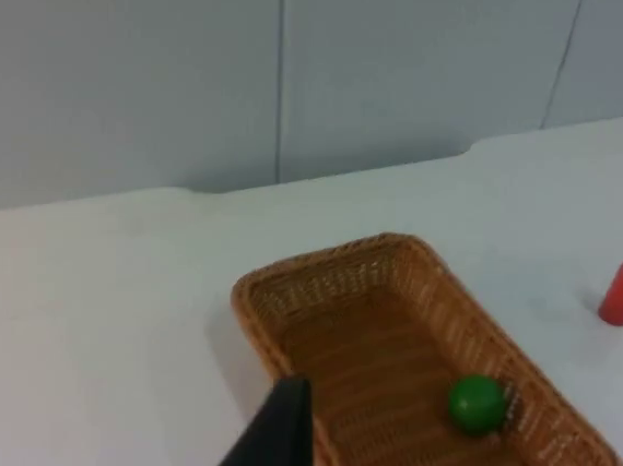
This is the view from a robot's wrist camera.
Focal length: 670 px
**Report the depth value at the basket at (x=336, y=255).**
61.7 cm from the camera.

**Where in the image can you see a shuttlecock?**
I don't see any shuttlecock in this image.

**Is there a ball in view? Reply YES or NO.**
YES.

